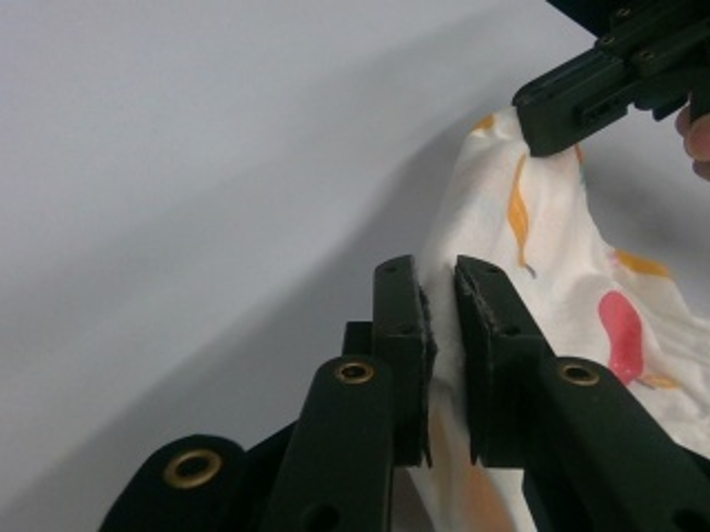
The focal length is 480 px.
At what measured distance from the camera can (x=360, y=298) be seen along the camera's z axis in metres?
0.173

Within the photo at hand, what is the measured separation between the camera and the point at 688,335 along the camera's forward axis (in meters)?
0.183

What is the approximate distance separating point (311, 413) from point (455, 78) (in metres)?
0.271

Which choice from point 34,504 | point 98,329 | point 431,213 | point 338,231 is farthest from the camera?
point 431,213

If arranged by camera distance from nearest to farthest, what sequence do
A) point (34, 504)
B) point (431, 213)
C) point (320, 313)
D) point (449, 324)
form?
point (449, 324) → point (34, 504) → point (320, 313) → point (431, 213)

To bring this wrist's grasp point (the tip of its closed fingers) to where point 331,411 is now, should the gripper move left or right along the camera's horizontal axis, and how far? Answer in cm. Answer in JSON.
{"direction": "left", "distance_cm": 2.2}

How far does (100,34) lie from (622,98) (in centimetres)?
21.3

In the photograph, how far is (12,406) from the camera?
4.78 inches

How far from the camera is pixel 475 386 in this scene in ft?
0.260

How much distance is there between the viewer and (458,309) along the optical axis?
9.3 cm

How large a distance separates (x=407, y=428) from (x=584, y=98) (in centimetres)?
15.3

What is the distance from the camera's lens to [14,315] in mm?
133

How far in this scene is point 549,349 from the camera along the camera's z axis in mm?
74

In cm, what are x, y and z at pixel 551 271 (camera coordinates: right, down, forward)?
(7.3, 0.2, 17.4)

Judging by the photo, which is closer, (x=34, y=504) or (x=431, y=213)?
(x=34, y=504)

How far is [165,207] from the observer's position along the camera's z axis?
17.0 cm

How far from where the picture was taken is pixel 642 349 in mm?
167

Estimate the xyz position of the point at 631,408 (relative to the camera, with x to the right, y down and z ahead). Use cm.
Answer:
(3.6, 1.9, 6.0)

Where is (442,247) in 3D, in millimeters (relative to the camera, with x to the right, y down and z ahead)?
(20, -4, 108)

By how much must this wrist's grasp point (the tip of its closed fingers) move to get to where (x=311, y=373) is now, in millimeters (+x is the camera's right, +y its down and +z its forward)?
(-32, 26, 38)

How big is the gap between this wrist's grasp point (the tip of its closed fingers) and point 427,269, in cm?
1.2

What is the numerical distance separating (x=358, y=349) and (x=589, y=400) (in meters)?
0.038

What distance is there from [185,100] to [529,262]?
15.2 centimetres

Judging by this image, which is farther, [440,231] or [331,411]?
[440,231]

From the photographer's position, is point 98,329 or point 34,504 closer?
point 34,504

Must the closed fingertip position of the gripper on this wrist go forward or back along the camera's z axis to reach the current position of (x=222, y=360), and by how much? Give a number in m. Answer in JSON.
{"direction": "forward", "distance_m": 0.030}

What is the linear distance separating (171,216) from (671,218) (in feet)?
0.908
